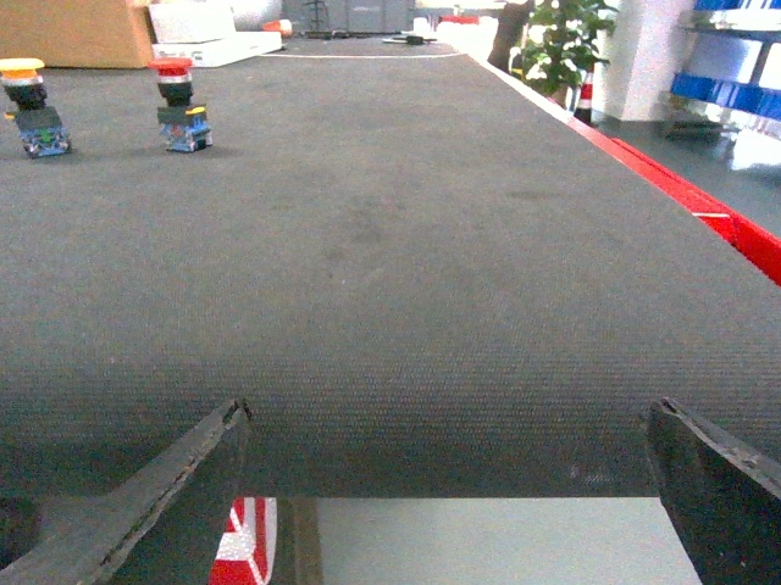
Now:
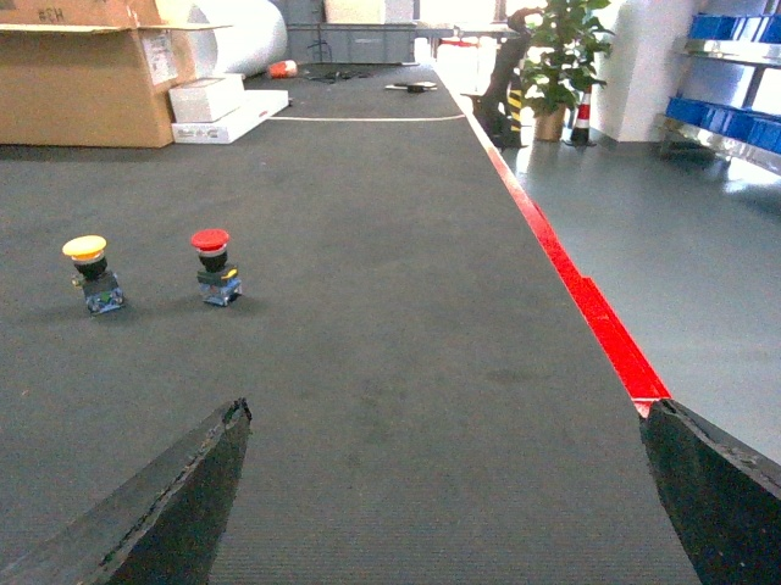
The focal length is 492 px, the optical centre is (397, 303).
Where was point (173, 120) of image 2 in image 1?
[154, 40]
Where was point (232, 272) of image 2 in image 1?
[199, 109]
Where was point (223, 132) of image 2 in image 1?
[209, 56]
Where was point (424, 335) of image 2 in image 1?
[426, 171]
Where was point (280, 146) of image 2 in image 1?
[269, 69]
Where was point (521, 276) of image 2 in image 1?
[538, 139]
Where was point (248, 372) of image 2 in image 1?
[210, 192]
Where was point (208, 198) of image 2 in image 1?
hidden
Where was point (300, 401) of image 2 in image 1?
[272, 211]
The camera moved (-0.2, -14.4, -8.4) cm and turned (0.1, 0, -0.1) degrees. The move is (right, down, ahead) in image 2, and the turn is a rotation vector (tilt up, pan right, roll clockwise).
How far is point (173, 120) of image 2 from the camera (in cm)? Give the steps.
Same point in image 1: (154, 40)
Lens distortion: small
Without the rotation = (154, 40) rotated by (-0.1, 0, 0.1) degrees = (155, 41)
Parallax in y = 41 - 120 = -79 px
Pixels from centre = 41 - 303 = -262 px
Depth = (focal length × move down - pixels from centre × move ahead) / parallax = (492 × (-14.4) - (-262) × (-8.4)) / (-79) = (-7084.8 - 2200.8) / (-79) = -9285.6 / (-79) = 117.5 cm
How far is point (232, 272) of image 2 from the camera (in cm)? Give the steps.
Same point in image 1: (199, 109)
Lens distortion: small
Without the rotation = (199, 109) rotated by (-0.1, 0, 0.1) degrees = (199, 110)
Parallax in y = 110 - 272 = -162 px
Pixels from centre = 110 - 303 = -193 px
Depth = (focal length × move down - pixels from centre × move ahead) / parallax = (492 × (-14.4) - (-193) × (-8.4)) / (-162) = (-7084.8 - 1621.2) / (-162) = -8706 / (-162) = 53.7 cm
